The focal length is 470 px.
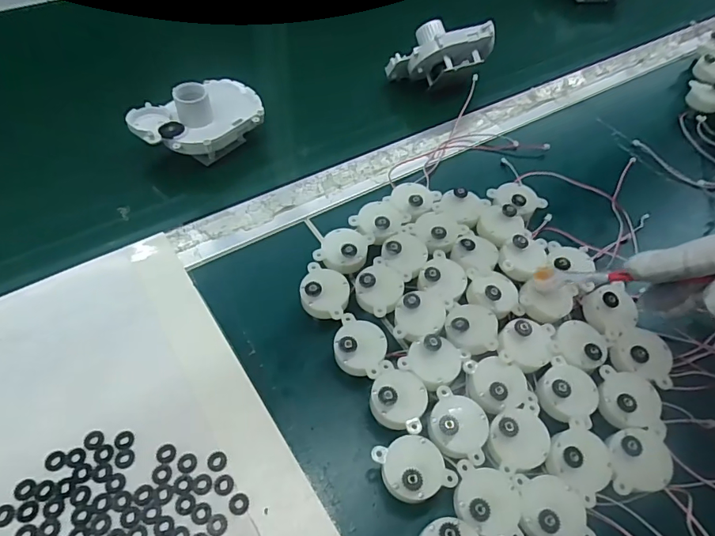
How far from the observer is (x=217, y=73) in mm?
767

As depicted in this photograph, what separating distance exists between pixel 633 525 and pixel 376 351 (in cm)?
16.7

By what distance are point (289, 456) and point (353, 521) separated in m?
0.05

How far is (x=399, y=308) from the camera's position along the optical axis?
0.30 metres

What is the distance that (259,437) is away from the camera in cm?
27.2

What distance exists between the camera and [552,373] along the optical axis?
0.28m

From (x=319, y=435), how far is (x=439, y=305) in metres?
0.11

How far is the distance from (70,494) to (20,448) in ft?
0.14

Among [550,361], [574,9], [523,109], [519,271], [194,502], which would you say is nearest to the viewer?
[194,502]

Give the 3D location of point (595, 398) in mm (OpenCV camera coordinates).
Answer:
(139, 77, 275)

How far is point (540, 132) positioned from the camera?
45.9 cm

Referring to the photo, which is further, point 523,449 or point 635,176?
point 635,176

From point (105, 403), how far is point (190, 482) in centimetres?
7.3

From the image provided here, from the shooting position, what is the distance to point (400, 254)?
1.077ft

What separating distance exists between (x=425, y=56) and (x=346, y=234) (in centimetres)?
22.3

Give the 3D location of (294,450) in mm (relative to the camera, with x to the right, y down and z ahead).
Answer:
(-37, 106, 270)

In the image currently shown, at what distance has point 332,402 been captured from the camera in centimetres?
28.9

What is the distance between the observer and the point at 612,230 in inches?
14.99

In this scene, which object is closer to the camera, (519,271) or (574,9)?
(519,271)

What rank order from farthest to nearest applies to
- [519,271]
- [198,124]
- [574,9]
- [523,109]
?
[574,9], [523,109], [198,124], [519,271]

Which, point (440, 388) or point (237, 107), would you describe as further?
point (237, 107)

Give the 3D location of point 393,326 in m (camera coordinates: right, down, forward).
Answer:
(0.023, 0.037, 0.296)

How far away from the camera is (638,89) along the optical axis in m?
0.52
